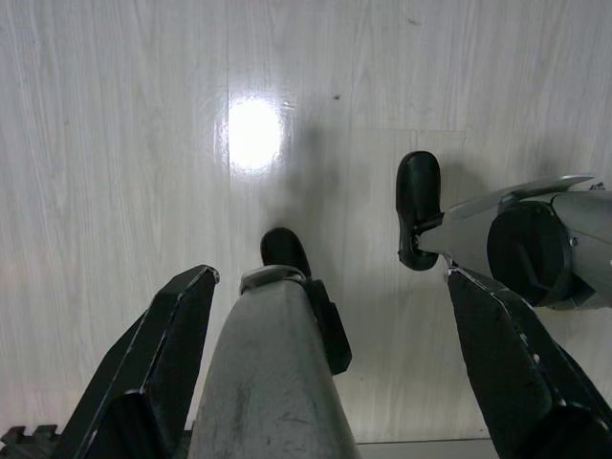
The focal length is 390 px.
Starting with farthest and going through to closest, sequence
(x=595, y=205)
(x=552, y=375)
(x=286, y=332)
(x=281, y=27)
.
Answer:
(x=281, y=27) → (x=595, y=205) → (x=286, y=332) → (x=552, y=375)

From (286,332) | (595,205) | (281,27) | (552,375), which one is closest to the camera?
(552,375)

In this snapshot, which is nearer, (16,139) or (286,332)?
(286,332)

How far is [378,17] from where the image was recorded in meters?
0.569

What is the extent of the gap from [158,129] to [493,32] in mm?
530

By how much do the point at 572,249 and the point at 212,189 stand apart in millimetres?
493

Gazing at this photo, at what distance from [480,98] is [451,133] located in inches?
2.64

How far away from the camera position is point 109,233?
62.3cm

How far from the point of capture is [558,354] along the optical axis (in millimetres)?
73

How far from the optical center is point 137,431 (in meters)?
0.069

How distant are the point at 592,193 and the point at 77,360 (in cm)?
75.4

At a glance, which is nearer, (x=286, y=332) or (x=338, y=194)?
(x=286, y=332)

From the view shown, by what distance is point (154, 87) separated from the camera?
57.7cm

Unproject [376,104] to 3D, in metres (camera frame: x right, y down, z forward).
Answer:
(0.104, -0.193, 0.604)

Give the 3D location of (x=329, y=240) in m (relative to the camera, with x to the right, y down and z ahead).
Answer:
(0.034, 0.020, 0.648)

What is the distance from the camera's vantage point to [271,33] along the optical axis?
56.9 centimetres

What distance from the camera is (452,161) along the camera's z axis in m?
0.628

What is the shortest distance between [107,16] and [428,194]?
1.755ft

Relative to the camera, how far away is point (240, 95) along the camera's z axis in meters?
0.592

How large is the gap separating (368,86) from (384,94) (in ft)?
0.092

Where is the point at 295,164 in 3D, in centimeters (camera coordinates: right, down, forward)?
(-2.1, -10.2, 62.4)

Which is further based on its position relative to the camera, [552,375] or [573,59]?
[573,59]

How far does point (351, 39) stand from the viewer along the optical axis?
57.7 centimetres
